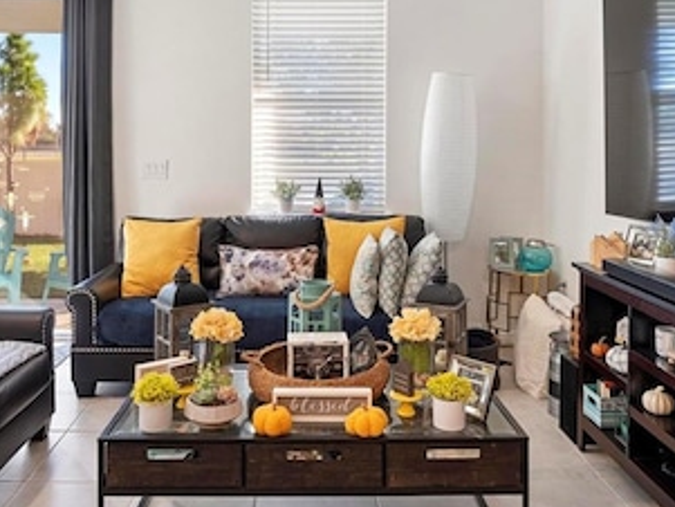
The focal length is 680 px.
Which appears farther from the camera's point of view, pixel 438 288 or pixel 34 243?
pixel 34 243

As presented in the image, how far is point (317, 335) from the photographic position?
238 centimetres

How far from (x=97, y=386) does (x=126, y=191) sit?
1.28 meters

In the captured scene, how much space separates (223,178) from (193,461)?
2688 millimetres

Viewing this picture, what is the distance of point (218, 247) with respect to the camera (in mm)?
4188

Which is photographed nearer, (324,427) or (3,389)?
(324,427)

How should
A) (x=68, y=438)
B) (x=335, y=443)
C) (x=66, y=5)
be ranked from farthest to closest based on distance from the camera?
(x=66, y=5) → (x=68, y=438) → (x=335, y=443)

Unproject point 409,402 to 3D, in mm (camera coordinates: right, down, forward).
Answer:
(230, 474, 2313)

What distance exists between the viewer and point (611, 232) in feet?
11.9

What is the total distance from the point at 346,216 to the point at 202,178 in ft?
3.36

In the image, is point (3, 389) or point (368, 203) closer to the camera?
point (3, 389)

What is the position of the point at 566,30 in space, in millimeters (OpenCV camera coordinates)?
(1402, -1377, 4104)

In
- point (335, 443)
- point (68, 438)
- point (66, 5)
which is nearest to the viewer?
point (335, 443)

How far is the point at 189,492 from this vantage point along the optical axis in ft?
6.96

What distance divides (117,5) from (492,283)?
10.0 feet

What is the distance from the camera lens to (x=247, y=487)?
214 cm

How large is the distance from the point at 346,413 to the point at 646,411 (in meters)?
1.18

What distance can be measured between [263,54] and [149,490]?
309 cm

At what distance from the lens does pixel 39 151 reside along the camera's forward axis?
15.0ft

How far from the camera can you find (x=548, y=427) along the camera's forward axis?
3.47 meters

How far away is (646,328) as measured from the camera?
2.68m

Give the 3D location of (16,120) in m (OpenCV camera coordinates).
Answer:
(-2.19, -0.91, 4.52)

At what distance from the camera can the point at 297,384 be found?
2.27 m
